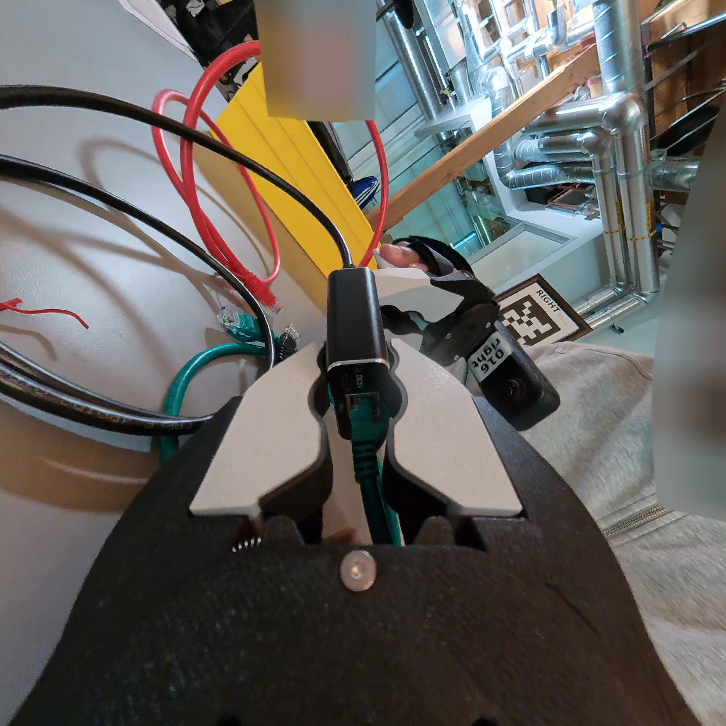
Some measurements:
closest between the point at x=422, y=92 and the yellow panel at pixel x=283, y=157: The yellow panel at pixel x=283, y=157.
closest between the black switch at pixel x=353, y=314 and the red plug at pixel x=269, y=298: The black switch.
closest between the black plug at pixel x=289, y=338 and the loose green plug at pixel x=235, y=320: The loose green plug.
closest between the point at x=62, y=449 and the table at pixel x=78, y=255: The point at x=62, y=449.
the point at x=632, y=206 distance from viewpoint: 225 cm.
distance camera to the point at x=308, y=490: 7 cm.
